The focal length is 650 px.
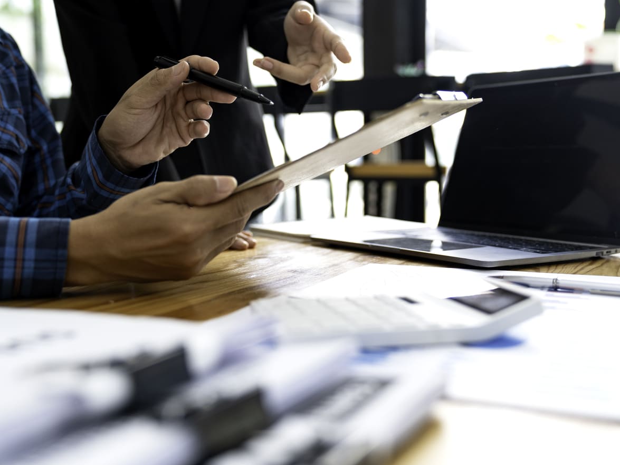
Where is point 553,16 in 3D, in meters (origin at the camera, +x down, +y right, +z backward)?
(-1.17, 1.32, -3.62)

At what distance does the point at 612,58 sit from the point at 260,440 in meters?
2.96

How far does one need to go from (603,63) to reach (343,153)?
2.46 meters

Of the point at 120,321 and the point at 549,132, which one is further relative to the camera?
the point at 549,132

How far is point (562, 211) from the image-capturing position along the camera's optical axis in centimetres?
90

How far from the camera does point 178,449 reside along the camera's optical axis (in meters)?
0.21

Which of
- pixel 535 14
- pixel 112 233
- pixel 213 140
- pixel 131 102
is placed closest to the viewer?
pixel 112 233

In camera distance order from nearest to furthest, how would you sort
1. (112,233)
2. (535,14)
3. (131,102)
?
(112,233) → (131,102) → (535,14)

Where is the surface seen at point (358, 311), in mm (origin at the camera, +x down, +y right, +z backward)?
(55, 33, -454)

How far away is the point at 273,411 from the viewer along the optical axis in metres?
0.25

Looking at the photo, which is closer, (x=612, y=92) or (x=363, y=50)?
(x=612, y=92)

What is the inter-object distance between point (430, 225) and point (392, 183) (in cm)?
252

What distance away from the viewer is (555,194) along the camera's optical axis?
915mm

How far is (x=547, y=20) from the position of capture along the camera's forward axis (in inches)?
143

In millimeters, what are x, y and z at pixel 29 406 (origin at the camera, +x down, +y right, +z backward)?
(57, -92, -210)

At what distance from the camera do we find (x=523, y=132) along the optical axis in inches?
38.0

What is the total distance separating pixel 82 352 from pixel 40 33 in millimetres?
5388

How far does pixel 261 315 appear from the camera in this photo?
416 mm

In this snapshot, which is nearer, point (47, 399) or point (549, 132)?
point (47, 399)

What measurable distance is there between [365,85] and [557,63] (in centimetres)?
127

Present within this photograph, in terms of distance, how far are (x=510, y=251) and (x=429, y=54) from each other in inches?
142

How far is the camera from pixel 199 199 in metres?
0.56

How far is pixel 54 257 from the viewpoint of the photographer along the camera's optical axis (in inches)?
22.5
